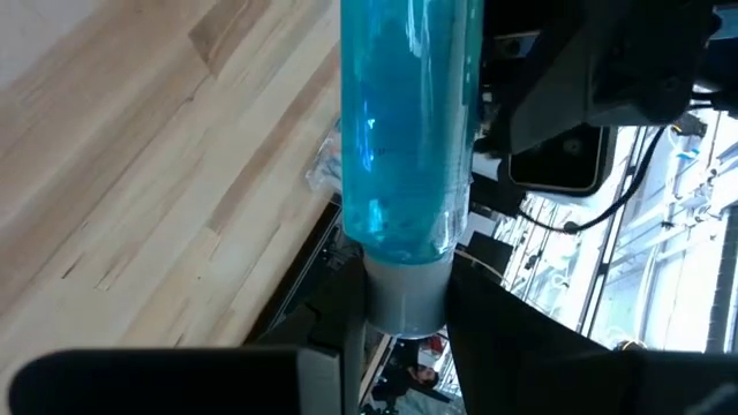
Compare the depth of the surface at <355, 216> and the surface at <173, 28>; which is closer to the camera?

The surface at <355, 216>.

How long would a straight line from the surface at <203, 344> to the surface at <519, 241> be?

4133 mm.

Tell me the distance from the viewpoint to the surface at <65, 247>.

219 mm.

The surface at <203, 344> and the surface at <519, 241>: how much farther off is the second one?

3700 mm.

Looking at this photo, what's the depth of the surface at <415, 296>?

86 mm.

So is the surface at <528, 347> further from the camera than 40 mm, would you say? (yes/no)

Yes.

How far are the surface at <415, 296> and the surface at <355, 216> from each other?

23 mm.

